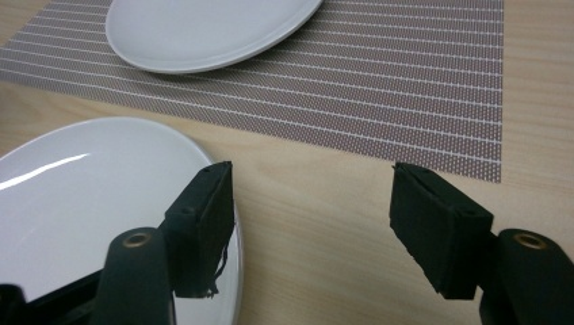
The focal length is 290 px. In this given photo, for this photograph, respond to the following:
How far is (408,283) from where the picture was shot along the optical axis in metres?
0.138

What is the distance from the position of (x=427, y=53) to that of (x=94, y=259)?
0.249 metres

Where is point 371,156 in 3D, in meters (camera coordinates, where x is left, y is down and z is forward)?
(-0.051, -0.004, 0.173)

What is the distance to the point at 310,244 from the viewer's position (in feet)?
0.506

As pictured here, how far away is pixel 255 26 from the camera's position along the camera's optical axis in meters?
0.240

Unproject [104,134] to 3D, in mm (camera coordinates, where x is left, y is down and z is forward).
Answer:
(117, -18, 189)

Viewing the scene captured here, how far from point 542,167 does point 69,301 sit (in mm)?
205

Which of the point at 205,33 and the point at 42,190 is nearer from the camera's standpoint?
the point at 42,190

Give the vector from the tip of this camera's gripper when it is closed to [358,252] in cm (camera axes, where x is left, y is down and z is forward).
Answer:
(-2.8, 3.7, 3.6)

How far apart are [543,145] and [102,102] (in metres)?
0.301

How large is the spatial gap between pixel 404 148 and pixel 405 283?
0.075 m

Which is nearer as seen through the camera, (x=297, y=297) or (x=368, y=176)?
(x=297, y=297)

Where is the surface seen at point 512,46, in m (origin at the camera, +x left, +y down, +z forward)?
(-0.151, -0.078, 0.195)

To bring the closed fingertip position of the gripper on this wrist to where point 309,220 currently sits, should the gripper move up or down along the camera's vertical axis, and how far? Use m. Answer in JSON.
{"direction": "down", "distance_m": 0.023}

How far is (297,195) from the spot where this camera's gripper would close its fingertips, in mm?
57

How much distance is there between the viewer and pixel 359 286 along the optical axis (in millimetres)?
141

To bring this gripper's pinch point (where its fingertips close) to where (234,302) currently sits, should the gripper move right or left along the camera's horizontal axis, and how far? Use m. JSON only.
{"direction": "left", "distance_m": 0.031}

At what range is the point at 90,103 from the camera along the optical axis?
0.775ft

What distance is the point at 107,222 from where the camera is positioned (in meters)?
0.177

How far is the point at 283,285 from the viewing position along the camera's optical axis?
0.147 metres

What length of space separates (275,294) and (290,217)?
0.132 feet

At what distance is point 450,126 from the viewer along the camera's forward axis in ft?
0.571

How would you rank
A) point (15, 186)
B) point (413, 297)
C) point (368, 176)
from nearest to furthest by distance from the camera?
point (413, 297) < point (368, 176) < point (15, 186)

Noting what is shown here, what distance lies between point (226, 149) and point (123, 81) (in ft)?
0.402

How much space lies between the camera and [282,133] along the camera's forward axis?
0.191 m

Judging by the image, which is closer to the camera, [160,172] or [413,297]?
[413,297]

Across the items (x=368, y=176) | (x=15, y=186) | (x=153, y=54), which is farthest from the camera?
(x=153, y=54)
